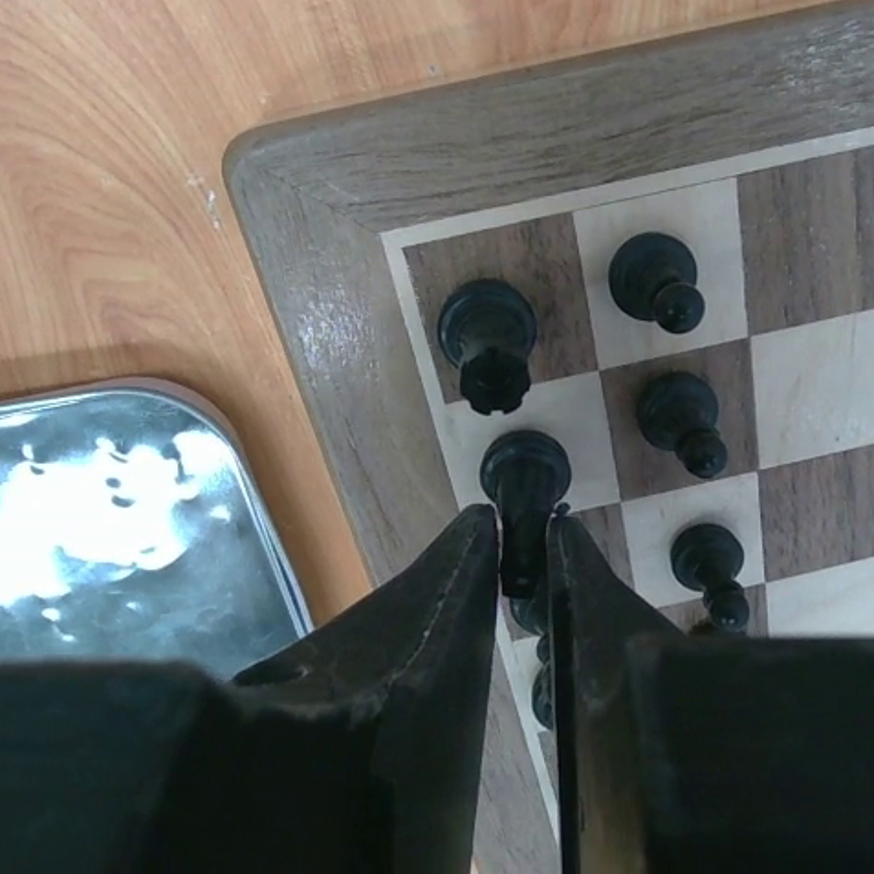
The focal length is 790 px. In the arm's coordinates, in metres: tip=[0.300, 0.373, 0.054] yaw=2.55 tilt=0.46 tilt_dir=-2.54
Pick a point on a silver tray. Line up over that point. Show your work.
Silver tray: pixel (43, 526)
Spot straight below the gripper: (519, 524)
Error right in the image ~ -0.101 m
Error up in the image ~ -0.011 m
Image right, in the arm's axes = (cos(yaw), sin(yaw)) = (cos(2.55), sin(2.55)) = (-0.830, 0.558)
Image up, in the arm's axes = (-sin(yaw), cos(yaw)) = (-0.558, -0.830)
Move = error right * image right + error up * image up = -0.101 * (-0.830, 0.558) + (-0.011) * (-0.558, -0.830) = (0.090, -0.047) m
Target = tip + move = (0.300, 0.373) + (0.090, -0.047) = (0.390, 0.326) m
Length of the move = sqrt(0.090**2 + (-0.047)**2) = 0.102 m
Already lined up (within 0.02 m)? 0.102 >= 0.02, so no
